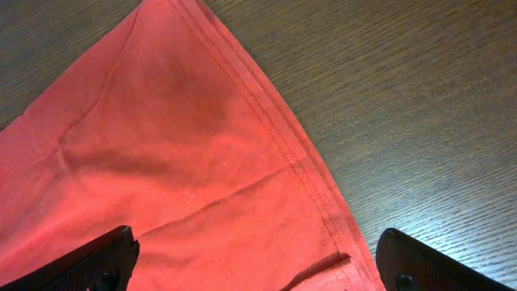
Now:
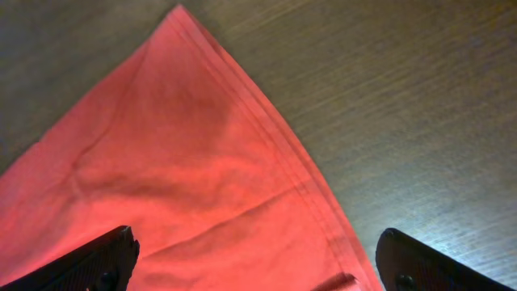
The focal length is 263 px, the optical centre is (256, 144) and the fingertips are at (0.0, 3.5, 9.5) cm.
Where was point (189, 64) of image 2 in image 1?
[182, 35]
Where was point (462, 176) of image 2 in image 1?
[459, 153]
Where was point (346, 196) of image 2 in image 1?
[341, 174]
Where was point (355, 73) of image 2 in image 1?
[352, 46]
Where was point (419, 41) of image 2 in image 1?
[419, 11]
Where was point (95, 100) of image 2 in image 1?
[81, 72]
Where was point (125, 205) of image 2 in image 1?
[115, 182]
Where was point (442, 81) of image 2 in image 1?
[441, 54]
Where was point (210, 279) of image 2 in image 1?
[204, 258]
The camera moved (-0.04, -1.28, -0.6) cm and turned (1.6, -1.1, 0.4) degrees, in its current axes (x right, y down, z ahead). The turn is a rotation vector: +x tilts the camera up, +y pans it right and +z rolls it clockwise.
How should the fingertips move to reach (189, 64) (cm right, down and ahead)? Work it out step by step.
Same point in image 1: (182, 35)
Lens distortion: small
Corrected for the turn = (182, 35) rotated by (-1.6, 1.1, -0.4) degrees = (187, 45)
Parallax in y = 45 - 64 = -19 px
Pixels from centre = 45 - 144 = -99 px
Depth = (focal length * move down - pixels from centre * move ahead) / parallax = (263 * (-1.28) - (-99) * (-0.6)) / (-19) = (-336.64 - 59.4) / (-19) = -396.04 / (-19) = 20.8 cm
Right of the camera = (x - centre x) * depth / focal length = (189 - 256) * 20.8 / 263 = -5.3 cm
Down from the camera = (y - centre y) * depth / focal length = (64 - 144) * 20.8 / 263 = -6.3 cm
From the fingertips = (right, down, depth) - fingertips = (-5.3, -6.3, 20.8) - (0.0, 3.5, 9.5) = (-5.3, -9.8, 11.3) cm
If I closed now, would that point be between the fingertips? no
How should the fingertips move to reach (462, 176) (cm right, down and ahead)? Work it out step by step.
Same point in image 1: (459, 153)
Lens distortion: small
Corrected for the turn = (459, 153) rotated by (-1.6, 1.1, -0.4) degrees = (468, 159)
Parallax in y = 159 - 176 = -17 px
Pixels from centre = 159 - 144 = 15 px
Depth = (focal length * move down - pixels from centre * move ahead) / parallax = (263 * (-1.28) - 15 * (-0.6)) / (-17) = (-336.64 - (-9)) / (-17) = -327.64 / (-17) = 19.3 cm
Right of the camera ~ 15.3 cm
Down from the camera ~ 2.4 cm
From the fingertips = (right, down, depth) - fingertips = (15.3, 2.4, 19.3) - (0.0, 3.5, 9.5) = (15.3, -1.1, 9.8) cm
If I closed now, would that point be between the fingertips? no
